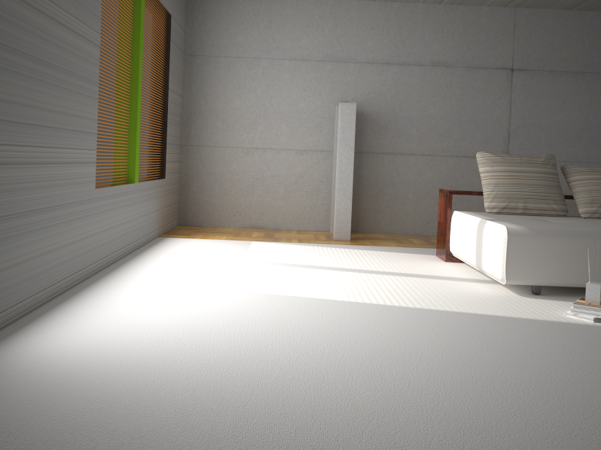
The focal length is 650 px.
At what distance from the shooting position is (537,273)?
4877 millimetres

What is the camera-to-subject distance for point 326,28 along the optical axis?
28.1 ft

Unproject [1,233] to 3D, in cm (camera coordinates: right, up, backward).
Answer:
(-153, -4, -329)

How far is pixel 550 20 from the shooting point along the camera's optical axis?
8.60m

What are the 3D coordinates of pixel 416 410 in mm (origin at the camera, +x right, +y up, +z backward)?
(448, -713, -2558)

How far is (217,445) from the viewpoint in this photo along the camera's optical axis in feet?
7.13

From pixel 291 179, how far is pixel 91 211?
4.24 metres

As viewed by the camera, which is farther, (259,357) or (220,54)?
(220,54)

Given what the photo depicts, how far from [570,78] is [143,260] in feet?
20.7

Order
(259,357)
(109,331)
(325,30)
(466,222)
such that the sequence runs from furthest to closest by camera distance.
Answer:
(325,30) → (466,222) → (109,331) → (259,357)

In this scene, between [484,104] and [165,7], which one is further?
[484,104]

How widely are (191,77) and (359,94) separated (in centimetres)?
228

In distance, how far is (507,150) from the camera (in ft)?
28.8

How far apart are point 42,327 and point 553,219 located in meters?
4.36

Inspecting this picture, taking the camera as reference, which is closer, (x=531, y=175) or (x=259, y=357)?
(x=259, y=357)

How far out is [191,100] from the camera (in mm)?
8620

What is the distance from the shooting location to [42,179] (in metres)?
3.80

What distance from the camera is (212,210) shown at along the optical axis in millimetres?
8775

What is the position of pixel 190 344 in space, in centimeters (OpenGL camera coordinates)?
(-55, -60, -328)

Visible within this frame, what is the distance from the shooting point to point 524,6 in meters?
8.48

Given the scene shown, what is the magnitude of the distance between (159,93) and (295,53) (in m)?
1.90

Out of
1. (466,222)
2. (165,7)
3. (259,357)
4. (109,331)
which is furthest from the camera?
(165,7)

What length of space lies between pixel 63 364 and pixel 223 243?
14.0ft
